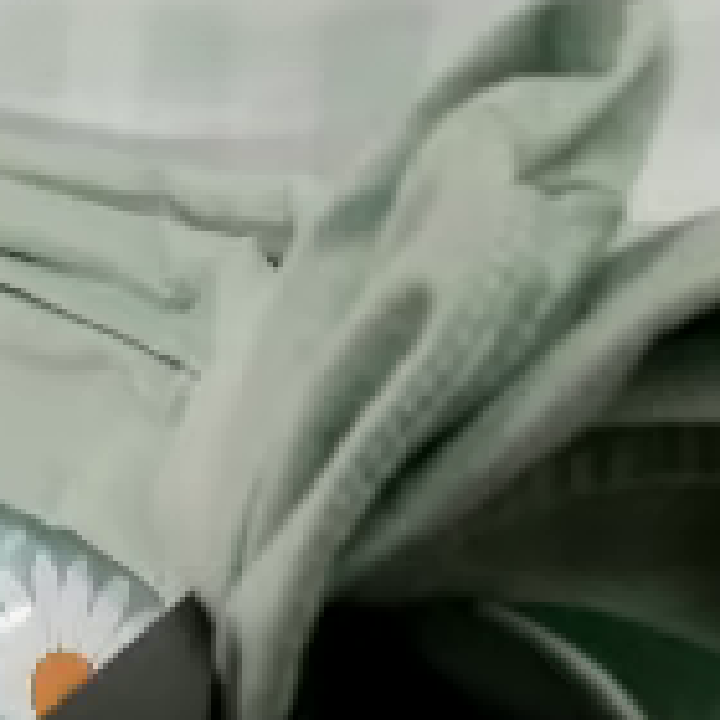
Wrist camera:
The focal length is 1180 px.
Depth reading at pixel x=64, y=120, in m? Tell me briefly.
Its depth is about 0.480 m.
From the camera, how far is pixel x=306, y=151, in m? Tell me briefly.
Estimated at 0.442 m.
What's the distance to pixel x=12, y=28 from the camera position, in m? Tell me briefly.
0.490 m or so.
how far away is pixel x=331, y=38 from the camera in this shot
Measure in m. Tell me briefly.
Approximately 0.437 m.
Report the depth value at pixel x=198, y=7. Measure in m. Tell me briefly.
It's 0.457 m away.
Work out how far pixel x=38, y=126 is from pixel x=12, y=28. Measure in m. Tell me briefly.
Around 0.044 m.
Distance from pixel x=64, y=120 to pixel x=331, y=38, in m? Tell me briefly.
Best guess: 0.121 m.
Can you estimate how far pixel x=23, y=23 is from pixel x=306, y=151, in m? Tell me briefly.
0.145 m
